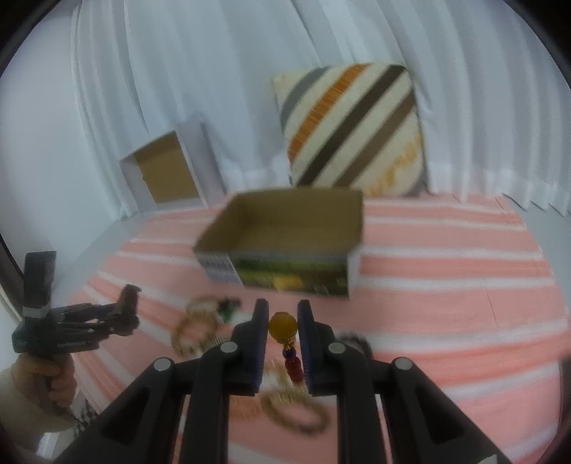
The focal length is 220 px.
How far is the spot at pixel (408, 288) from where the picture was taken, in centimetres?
30.4
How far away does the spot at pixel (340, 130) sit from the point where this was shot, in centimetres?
48.4
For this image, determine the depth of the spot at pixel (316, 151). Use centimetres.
53.4
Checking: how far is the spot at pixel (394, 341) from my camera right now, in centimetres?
24.3
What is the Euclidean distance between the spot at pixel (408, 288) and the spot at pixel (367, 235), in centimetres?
16.1
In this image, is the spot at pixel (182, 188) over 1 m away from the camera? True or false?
False
